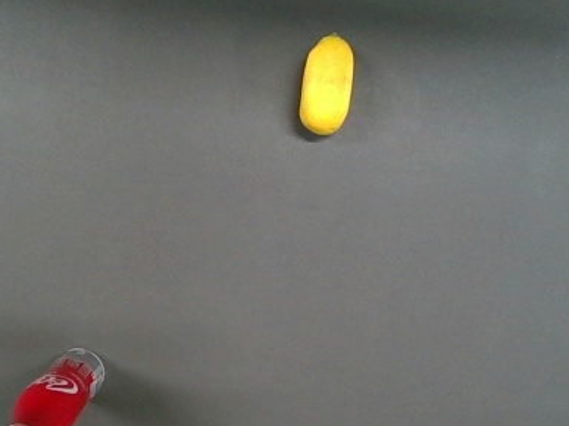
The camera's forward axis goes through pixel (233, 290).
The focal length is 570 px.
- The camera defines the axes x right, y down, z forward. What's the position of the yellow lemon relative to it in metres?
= [0.087, -0.185, 0.505]
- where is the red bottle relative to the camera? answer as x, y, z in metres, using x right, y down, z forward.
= [-0.157, 0.098, 0.475]
